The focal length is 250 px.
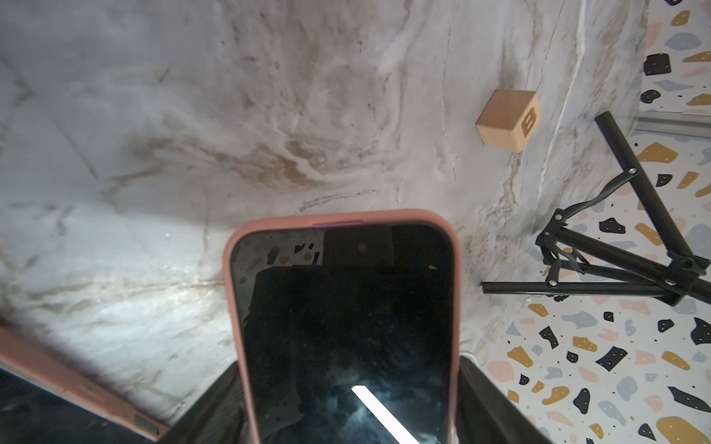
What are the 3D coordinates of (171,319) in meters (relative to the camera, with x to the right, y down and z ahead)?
(-0.088, 0.040, 0.122)

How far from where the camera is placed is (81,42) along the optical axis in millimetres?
73

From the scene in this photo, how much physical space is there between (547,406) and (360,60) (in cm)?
80.2

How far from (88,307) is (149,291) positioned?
20 mm

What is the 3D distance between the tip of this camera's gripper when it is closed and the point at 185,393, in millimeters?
116

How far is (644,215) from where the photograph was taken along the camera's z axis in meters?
0.514

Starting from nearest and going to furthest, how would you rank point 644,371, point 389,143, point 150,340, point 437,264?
point 437,264
point 150,340
point 389,143
point 644,371

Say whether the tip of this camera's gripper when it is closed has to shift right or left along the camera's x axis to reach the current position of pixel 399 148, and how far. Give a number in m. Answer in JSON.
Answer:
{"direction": "right", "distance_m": 0.031}

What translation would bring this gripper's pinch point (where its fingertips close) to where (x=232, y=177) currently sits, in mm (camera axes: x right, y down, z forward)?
(-53, -73, 16)

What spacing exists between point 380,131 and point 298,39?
62 mm

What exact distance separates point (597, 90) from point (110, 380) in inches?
20.13

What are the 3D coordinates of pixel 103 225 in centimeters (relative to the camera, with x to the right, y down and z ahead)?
(-9.2, -0.2, 9.3)

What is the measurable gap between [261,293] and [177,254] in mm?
61

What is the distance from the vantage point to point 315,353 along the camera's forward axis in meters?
0.082

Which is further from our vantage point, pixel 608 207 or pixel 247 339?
pixel 608 207

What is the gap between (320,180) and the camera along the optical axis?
0.452 feet

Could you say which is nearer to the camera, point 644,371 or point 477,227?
point 477,227

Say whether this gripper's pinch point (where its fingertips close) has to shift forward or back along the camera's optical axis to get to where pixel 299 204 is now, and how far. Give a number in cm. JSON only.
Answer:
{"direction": "forward", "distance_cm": 4.1}

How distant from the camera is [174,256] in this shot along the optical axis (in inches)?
4.39

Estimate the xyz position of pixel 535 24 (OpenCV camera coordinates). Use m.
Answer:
(0.138, -0.145, 0.186)

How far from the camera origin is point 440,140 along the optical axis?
18.1cm

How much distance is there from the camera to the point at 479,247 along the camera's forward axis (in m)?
0.298

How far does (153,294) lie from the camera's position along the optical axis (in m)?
0.113

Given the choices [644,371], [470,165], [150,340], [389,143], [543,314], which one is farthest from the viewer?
[543,314]

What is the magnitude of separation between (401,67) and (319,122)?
0.187 feet

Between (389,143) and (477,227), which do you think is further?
(477,227)

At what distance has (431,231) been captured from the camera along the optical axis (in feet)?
0.252
